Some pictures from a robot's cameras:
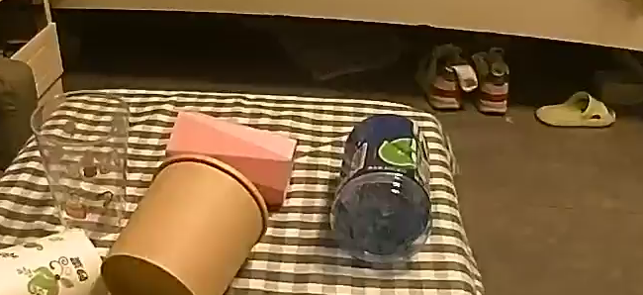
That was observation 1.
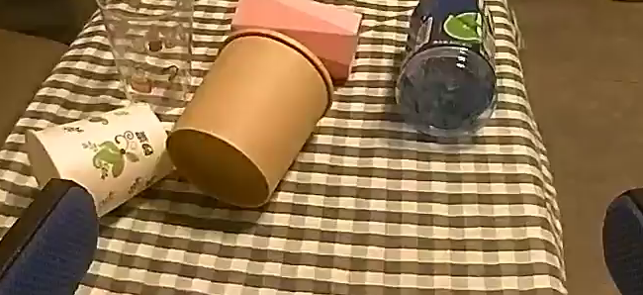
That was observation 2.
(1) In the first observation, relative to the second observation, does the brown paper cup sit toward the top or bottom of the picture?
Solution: Bottom
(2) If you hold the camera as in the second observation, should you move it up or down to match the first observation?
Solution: Up
